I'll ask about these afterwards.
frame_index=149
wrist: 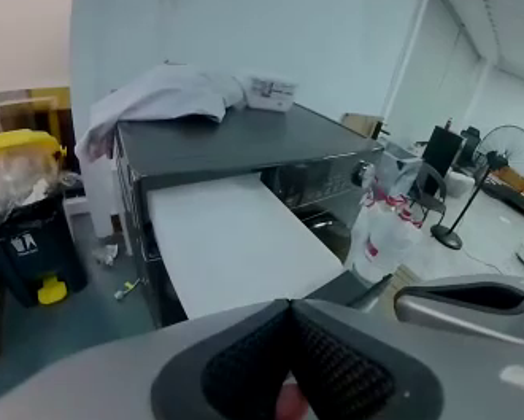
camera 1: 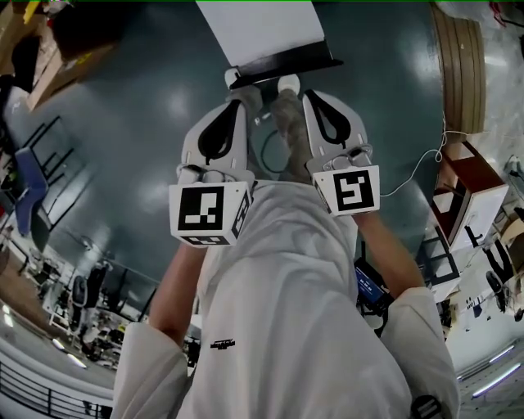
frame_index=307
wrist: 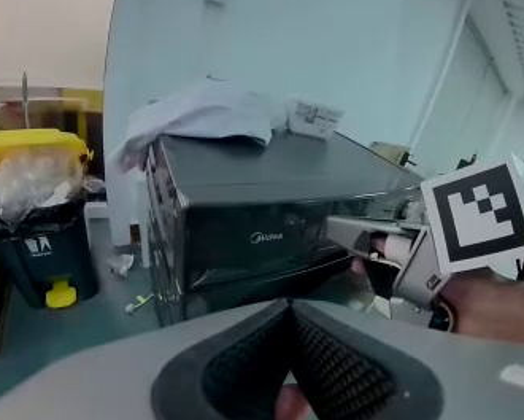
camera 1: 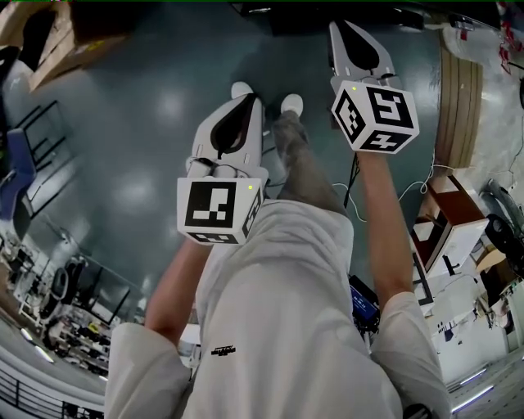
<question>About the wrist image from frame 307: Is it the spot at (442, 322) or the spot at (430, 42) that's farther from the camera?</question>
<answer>The spot at (430, 42) lies farther out.</answer>
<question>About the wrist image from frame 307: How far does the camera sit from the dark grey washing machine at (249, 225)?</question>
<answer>Depth: 280 millimetres.</answer>
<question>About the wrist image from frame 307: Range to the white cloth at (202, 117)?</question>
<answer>I'd estimate 377 millimetres.</answer>
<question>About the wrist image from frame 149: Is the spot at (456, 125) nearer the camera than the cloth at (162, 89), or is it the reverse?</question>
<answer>That's the cloth at (162, 89).</answer>
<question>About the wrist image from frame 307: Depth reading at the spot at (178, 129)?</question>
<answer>Around 371 millimetres.</answer>
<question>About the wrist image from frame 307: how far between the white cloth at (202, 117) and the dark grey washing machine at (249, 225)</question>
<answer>It comes to 214 millimetres.</answer>
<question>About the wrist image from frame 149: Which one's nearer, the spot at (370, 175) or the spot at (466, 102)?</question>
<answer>The spot at (370, 175), I think.</answer>
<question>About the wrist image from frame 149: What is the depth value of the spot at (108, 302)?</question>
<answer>924 millimetres or so.</answer>
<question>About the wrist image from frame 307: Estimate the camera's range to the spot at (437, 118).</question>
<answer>The depth is 2130 millimetres.</answer>
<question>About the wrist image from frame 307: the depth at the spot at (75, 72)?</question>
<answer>Its depth is about 901 millimetres.</answer>
